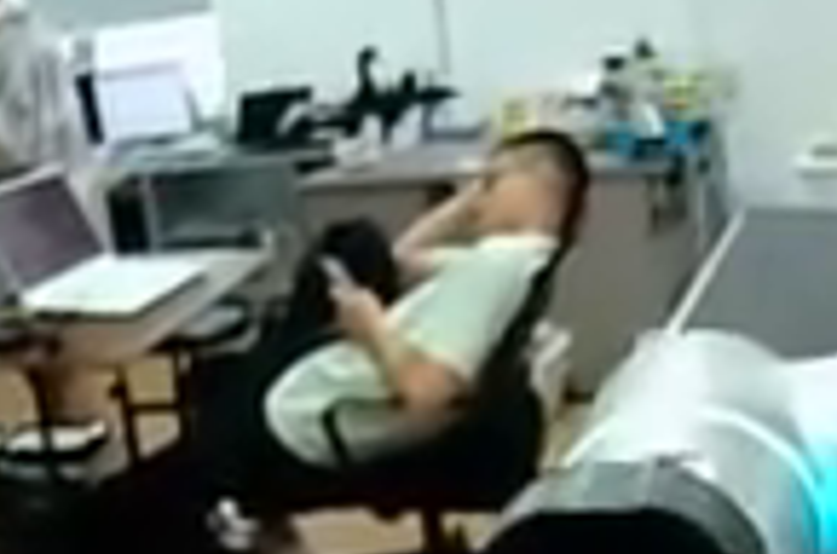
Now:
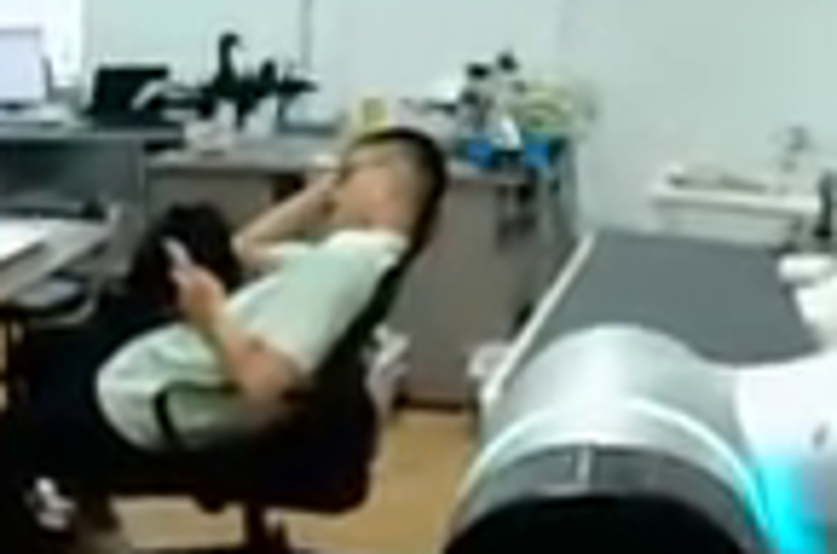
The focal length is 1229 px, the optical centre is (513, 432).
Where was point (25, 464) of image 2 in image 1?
[205, 489]
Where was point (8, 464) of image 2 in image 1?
[187, 491]
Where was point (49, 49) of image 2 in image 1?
[190, 81]
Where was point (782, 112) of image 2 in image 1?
out of view
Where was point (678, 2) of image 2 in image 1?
out of view
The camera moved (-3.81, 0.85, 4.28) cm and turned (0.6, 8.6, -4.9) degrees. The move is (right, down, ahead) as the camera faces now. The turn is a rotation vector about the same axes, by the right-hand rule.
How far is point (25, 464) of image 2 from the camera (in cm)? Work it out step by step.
Same point in image 1: (205, 489)
Lens distortion: too large to triangulate
Estimated depth ≈ 219.2 cm
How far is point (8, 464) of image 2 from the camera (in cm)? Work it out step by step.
Same point in image 1: (187, 491)
Lens distortion: too large to triangulate
Estimated depth ≈ 220.3 cm
